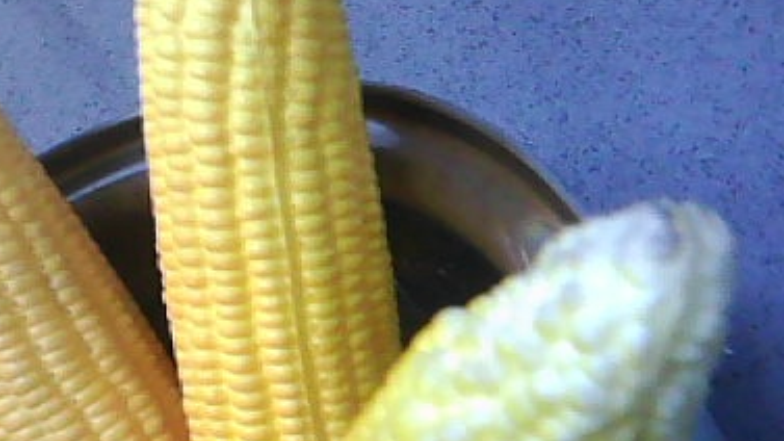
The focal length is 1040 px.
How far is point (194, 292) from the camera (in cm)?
20.5
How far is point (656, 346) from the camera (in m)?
0.103
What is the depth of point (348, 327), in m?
0.208
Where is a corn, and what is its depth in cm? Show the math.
Position in the image: (263, 184)
Edge pixels: (159, 242), (380, 212)
Size in pixels = √((380 − 159)² + (242 − 212)²) = 223 px
Real size ≈ 4.4 cm
Distance from the camera = focal length × real size ÷ size in pixels = 1040 × 4.4 ÷ 223 = 20.5 cm
